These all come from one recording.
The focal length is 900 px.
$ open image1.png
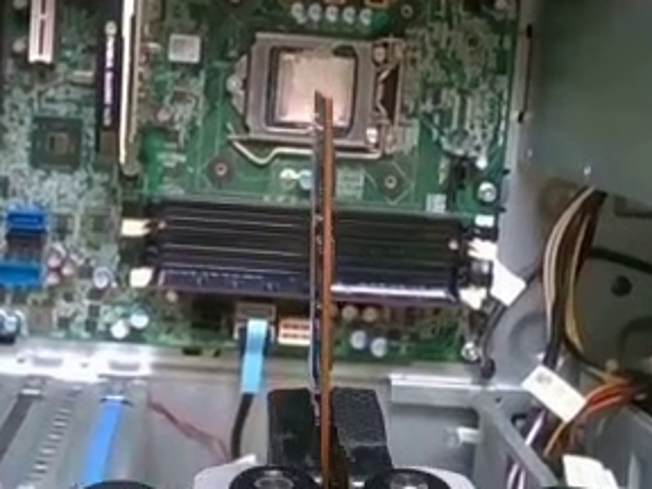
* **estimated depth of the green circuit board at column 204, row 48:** 38 centimeters
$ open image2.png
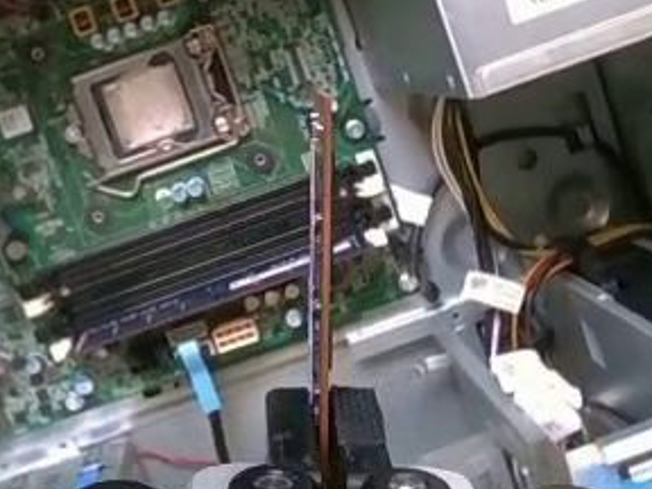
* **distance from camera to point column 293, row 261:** 38 centimeters
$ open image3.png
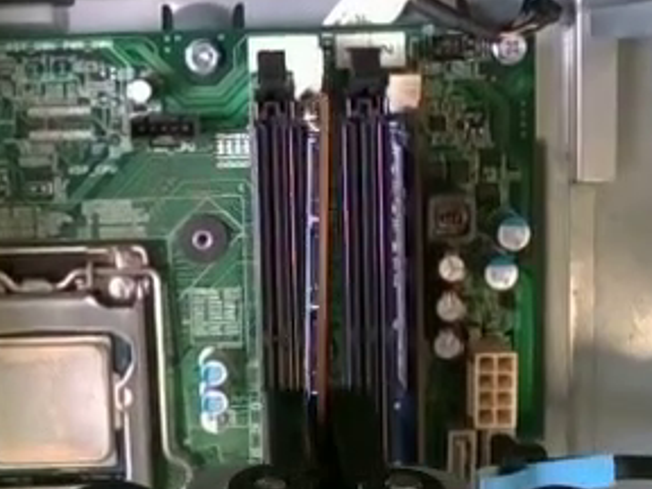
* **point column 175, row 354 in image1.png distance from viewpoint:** 41 centimeters
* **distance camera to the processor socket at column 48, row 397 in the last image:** 21 centimeters
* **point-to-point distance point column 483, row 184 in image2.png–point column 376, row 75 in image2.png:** 7 centimeters
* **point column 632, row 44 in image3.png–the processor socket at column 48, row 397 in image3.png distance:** 17 centimeters
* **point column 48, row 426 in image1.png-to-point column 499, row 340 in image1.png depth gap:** 8 centimeters
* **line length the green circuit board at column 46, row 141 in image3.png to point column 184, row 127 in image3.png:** 3 centimeters
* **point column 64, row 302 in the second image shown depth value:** 38 centimeters
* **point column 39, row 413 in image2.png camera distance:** 40 centimeters
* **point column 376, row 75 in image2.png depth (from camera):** 38 centimeters
